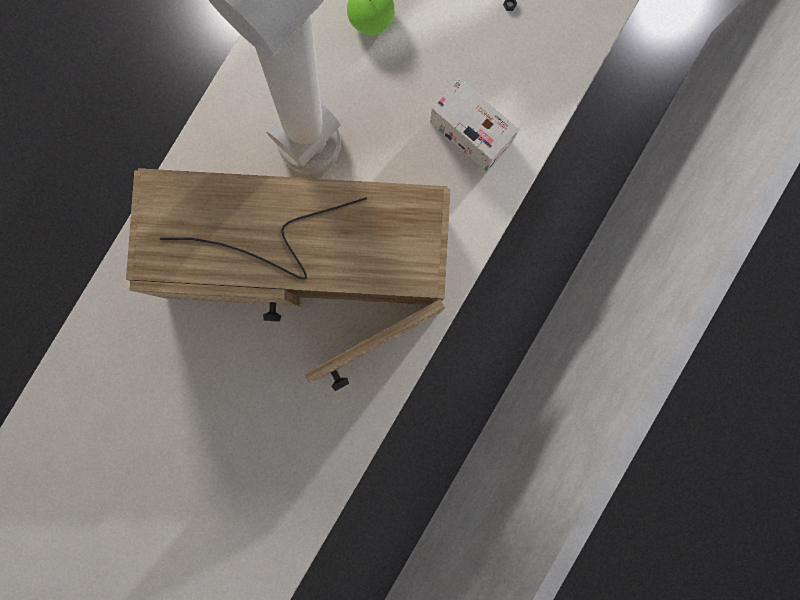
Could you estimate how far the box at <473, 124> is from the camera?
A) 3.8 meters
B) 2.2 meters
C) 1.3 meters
C
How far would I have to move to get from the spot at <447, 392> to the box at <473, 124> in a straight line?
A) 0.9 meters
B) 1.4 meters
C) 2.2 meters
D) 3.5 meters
A
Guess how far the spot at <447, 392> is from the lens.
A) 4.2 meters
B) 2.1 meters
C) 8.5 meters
B
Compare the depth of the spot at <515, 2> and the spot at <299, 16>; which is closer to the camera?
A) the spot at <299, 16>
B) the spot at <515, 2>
A
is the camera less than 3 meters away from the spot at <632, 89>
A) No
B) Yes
B
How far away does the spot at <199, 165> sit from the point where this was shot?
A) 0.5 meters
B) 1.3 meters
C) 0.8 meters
B
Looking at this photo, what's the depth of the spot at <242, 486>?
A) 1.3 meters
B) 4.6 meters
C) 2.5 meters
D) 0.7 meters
A
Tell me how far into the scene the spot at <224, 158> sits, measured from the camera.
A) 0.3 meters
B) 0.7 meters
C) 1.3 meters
C
